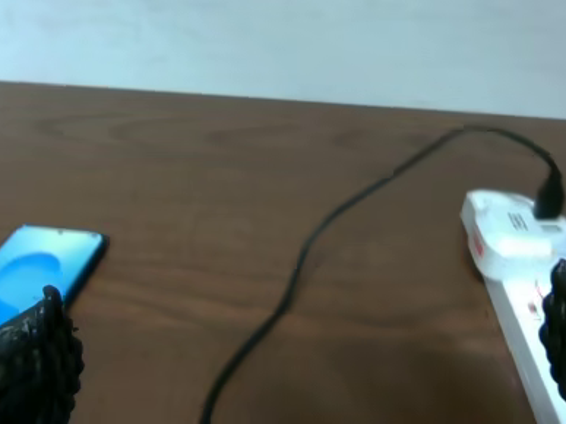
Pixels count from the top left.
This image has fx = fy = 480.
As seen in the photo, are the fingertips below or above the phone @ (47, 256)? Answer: below
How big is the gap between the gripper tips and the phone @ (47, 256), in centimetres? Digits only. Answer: 30.9
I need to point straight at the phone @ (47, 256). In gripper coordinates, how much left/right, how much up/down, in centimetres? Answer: left 18.2, down 13.6
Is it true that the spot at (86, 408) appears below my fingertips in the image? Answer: yes
